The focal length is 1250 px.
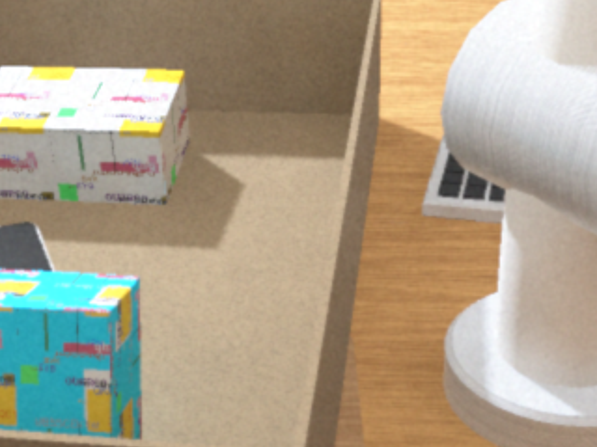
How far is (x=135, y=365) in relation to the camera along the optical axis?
0.69m

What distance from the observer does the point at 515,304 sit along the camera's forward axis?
713 millimetres

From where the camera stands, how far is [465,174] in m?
0.99

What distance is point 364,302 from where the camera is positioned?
85.7cm

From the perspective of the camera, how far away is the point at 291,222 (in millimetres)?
944

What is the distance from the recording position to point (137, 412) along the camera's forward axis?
0.70 meters

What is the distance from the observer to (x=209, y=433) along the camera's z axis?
2.399 ft

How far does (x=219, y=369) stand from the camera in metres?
0.79

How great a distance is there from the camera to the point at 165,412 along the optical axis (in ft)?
2.46

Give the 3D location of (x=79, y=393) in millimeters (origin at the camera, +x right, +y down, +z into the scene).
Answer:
(-113, 88, 639)
